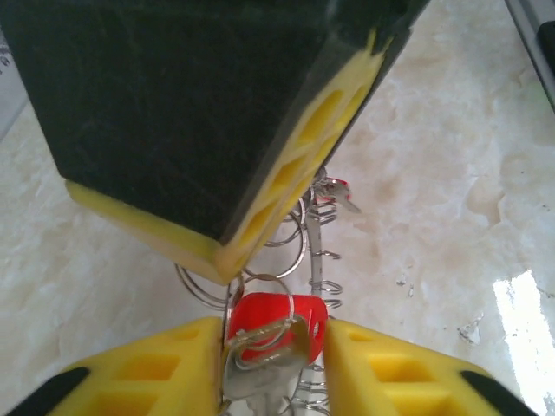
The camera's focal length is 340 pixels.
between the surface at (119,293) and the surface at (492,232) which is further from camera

The surface at (119,293)

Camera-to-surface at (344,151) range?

34.4 cm

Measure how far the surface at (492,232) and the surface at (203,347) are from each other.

27.0 cm

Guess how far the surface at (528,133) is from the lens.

30.3 cm

